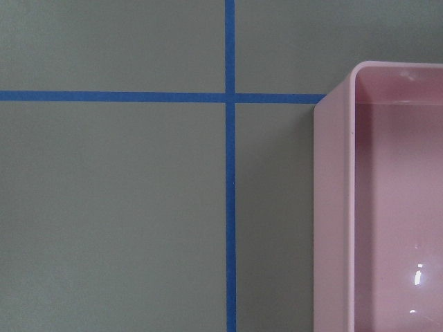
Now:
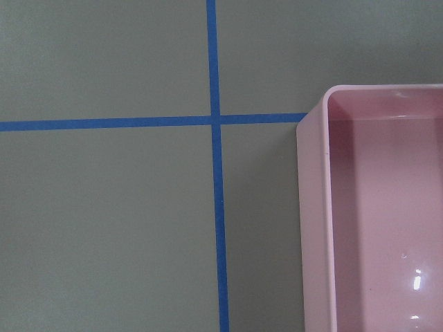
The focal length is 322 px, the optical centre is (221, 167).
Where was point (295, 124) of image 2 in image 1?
[313, 105]
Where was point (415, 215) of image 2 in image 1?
[431, 205]
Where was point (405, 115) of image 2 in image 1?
[426, 100]
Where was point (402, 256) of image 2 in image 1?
[415, 246]
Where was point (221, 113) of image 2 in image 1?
[236, 91]
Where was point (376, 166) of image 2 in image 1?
[393, 152]
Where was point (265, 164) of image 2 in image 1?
[279, 147]
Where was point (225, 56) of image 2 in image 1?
[242, 31]
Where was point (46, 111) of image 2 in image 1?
[53, 81]
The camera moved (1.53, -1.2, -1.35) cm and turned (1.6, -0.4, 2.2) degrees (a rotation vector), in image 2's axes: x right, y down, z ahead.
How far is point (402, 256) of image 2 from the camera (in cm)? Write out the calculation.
In image 1: (415, 246)
Lens distortion: small
With the camera's turn undone = (415, 246) rotated by (-1.6, 0.4, -2.2) degrees = (423, 248)
Shift in x = 423 - 402 = 21 px
Pixels from centre = 423 - 221 = 202 px
Depth = (focal length · move right - pixels from centre · move ahead) / shift = (322 · 1.53 - 202 · (-1.35)) / 21 = (492.66 - (-272.7)) / 21 = 765.36 / 21 = 36.4 cm
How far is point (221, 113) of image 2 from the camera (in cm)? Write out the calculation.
In image 1: (236, 91)
Lens distortion: small
With the camera's turn undone = (236, 91) rotated by (-1.6, 0.4, -2.2) degrees = (235, 100)
Shift in x = 235 - 221 = 14 px
Pixels from centre = 235 - 221 = 14 px
Depth = (focal length · move right - pixels from centre · move ahead) / shift = (322 · 1.53 - 14 · (-1.35)) / 14 = (492.66 - (-18.9)) / 14 = 511.56 / 14 = 36.5 cm
